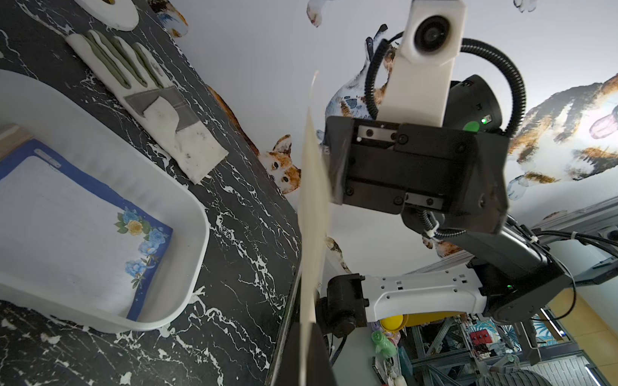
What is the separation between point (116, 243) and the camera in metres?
0.280

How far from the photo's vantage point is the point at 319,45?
585 mm

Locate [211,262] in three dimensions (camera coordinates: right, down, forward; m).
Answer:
(-0.155, 0.102, 0.398)

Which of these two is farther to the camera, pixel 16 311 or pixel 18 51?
pixel 18 51

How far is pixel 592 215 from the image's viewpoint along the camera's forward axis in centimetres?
61.7

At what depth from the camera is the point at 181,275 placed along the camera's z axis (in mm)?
292

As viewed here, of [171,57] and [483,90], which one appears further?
[171,57]

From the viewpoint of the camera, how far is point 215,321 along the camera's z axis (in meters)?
0.359

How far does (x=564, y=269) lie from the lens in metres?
0.357

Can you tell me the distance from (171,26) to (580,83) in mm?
919

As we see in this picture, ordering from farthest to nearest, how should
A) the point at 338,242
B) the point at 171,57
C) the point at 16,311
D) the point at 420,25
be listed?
1. the point at 338,242
2. the point at 171,57
3. the point at 16,311
4. the point at 420,25

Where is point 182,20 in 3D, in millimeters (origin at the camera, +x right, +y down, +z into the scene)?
(-306, -390, 607)

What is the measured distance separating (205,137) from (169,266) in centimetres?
27.7

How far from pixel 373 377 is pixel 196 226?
25.30 inches

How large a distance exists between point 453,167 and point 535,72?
1.822 feet

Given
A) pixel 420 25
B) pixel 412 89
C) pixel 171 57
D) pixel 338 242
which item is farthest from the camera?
pixel 338 242

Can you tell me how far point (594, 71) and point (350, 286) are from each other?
0.640 m

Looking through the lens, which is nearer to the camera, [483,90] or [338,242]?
[483,90]

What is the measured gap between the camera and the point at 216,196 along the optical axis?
1.543 ft

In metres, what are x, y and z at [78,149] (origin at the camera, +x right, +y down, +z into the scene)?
(-0.254, -0.044, 0.276)

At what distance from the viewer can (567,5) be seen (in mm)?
487

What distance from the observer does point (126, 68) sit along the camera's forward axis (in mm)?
407

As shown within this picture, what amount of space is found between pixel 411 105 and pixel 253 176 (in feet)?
1.559
